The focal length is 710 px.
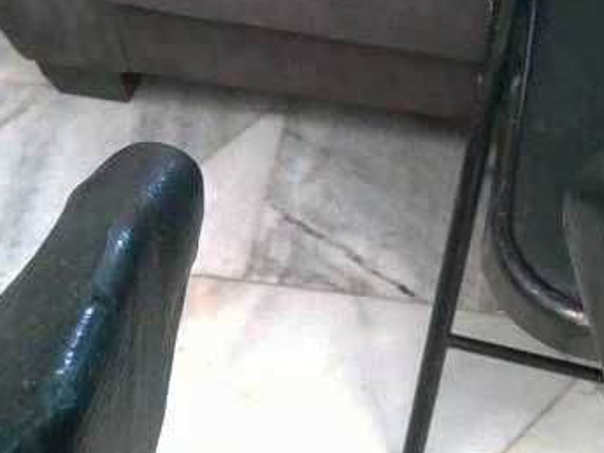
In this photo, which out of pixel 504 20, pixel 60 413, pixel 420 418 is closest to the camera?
pixel 60 413

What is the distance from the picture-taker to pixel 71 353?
63mm

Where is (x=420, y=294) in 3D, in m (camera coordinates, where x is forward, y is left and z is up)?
(0.841, -0.139, -0.078)

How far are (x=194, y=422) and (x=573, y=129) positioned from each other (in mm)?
504

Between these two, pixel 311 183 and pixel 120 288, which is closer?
pixel 120 288

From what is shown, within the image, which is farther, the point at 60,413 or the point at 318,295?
the point at 318,295

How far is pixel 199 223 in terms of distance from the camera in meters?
0.106

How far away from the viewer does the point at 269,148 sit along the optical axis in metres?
0.971

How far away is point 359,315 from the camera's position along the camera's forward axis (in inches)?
32.66

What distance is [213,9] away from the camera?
0.778m

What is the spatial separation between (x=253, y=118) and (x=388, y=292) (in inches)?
12.90

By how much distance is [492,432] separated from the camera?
747 millimetres

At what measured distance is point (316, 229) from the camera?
2.939 feet

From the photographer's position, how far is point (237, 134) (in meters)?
0.988

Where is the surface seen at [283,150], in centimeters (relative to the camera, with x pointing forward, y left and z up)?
(96.8, 2.5, 10.4)

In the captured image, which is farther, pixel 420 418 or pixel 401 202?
pixel 401 202

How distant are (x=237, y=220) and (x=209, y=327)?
147 mm

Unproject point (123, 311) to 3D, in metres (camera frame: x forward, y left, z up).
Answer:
(0.070, 0.017, -0.008)

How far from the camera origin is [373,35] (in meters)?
0.756

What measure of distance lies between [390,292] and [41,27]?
552mm

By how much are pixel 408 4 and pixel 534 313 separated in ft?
1.331

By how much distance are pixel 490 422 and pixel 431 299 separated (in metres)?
0.152

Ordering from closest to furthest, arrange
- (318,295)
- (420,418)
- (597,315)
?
(597,315)
(420,418)
(318,295)
